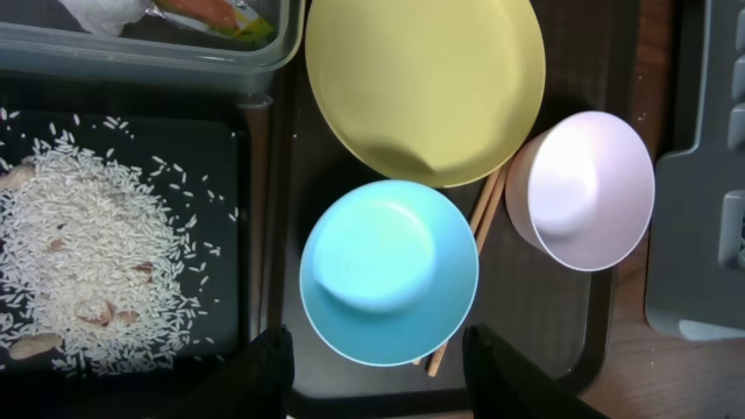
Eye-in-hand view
gripper lateral delta to the black tray @ [541, 303] - 14.5cm to the right
fingertips to the light blue bowl @ [389, 265] - 19.2cm
the black tray @ [541, 303] distance along gripper axis - 18.9cm
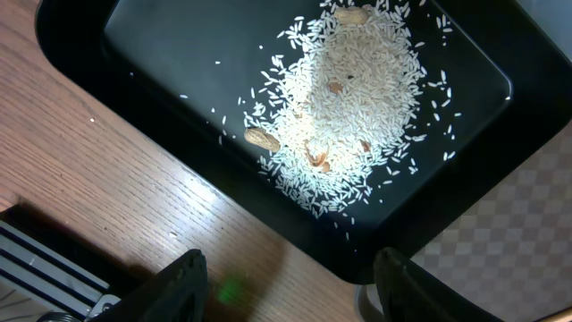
gripper lateral delta to the black tray @ [139, 58] - 10.4cm to the left
the black tray @ [139, 58] distance along gripper axis - 14.3cm
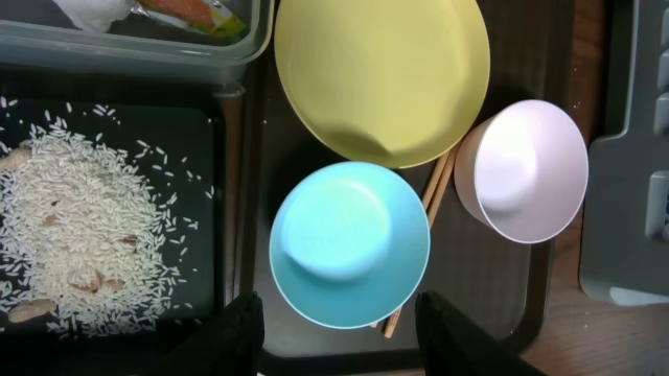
gripper lateral delta to the black tray @ [488, 272] - 14.8cm to the right
the black tray @ [488, 272] distance along gripper axis - 18.9cm
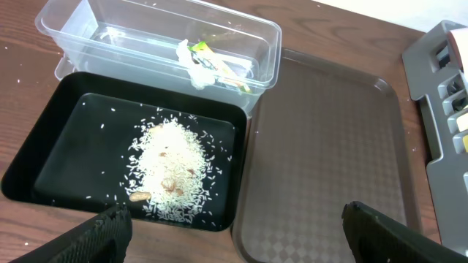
gripper lateral delta to the black tray @ [72, 150] - 23.0cm to the left
the black tray @ [72, 150] distance along gripper axis - 21.4cm
